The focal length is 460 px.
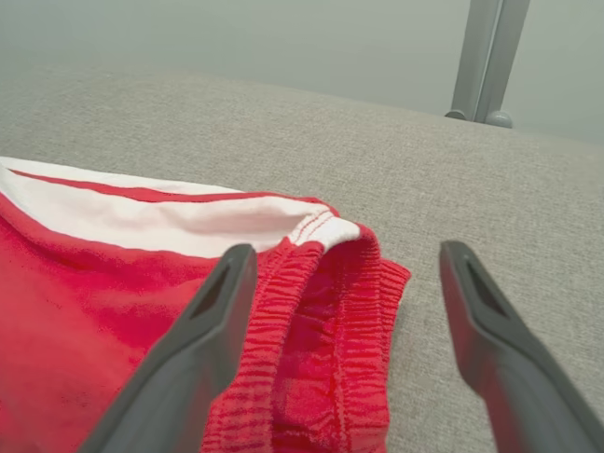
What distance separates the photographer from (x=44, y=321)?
0.651ft

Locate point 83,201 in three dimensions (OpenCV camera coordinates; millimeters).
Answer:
(-117, -13, 252)

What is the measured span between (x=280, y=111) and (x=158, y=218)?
0.174 metres

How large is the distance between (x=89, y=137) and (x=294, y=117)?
151 mm

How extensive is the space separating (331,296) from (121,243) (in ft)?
0.366

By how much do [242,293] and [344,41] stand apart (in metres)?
0.656

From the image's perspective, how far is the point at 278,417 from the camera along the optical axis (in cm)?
15.9

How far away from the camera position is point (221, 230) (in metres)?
0.226

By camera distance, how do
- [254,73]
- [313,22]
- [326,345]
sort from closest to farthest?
[326,345]
[313,22]
[254,73]

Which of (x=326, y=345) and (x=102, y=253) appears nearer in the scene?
(x=326, y=345)

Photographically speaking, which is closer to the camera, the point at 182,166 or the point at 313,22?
the point at 182,166

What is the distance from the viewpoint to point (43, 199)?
0.258 metres

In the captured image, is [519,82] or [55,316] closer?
[55,316]

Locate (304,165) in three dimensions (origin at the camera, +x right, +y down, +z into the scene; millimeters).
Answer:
(2, -40, 304)

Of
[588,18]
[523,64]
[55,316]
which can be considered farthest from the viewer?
[523,64]

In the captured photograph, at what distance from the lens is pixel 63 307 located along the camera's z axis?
208mm

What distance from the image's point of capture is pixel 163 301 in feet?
0.650

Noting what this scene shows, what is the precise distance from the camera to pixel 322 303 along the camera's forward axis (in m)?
0.180

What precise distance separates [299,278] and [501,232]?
0.150 m

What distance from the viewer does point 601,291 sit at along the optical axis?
21.7 cm

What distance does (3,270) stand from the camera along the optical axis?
0.224 m

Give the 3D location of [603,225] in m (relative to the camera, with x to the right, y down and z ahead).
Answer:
(0.175, -0.001, 0.256)

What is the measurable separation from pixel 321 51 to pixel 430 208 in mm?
508
